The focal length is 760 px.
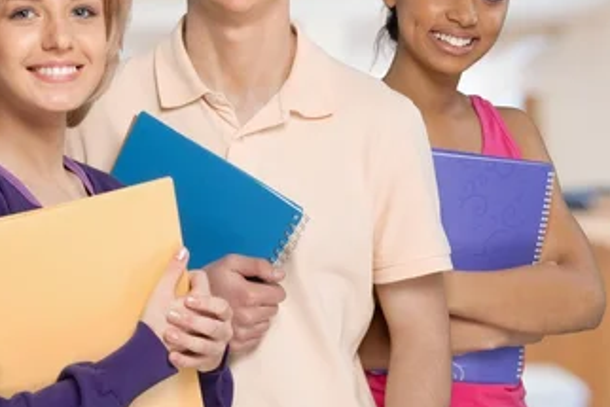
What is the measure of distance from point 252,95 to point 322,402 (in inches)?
11.5

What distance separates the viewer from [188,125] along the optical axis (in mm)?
711

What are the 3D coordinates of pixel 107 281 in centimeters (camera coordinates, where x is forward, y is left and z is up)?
(56, 15, -6)

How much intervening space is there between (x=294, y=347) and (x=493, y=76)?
0.51 meters

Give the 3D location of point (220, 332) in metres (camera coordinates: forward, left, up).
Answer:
(0.56, 0.06, -0.09)

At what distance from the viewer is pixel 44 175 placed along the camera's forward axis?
614 millimetres

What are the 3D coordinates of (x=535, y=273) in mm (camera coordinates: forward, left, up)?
(789, -235, -71)

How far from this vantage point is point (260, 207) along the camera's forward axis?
2.08ft

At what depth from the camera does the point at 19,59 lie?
1.87ft

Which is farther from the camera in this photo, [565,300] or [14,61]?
[565,300]

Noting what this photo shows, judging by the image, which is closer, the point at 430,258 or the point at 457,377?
the point at 430,258

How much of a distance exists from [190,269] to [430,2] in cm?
35

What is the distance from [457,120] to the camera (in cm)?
82

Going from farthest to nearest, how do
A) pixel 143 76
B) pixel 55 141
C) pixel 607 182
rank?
pixel 607 182, pixel 143 76, pixel 55 141

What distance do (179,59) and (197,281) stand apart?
248mm

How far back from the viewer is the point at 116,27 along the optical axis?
639 mm

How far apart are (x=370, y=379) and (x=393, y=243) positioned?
166 mm

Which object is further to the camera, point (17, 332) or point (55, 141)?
point (55, 141)

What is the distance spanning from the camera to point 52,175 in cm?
62

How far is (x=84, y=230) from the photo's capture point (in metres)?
0.55

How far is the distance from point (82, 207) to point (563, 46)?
11.1 feet

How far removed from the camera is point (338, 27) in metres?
1.63

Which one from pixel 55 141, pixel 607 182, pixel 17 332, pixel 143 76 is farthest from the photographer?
pixel 607 182
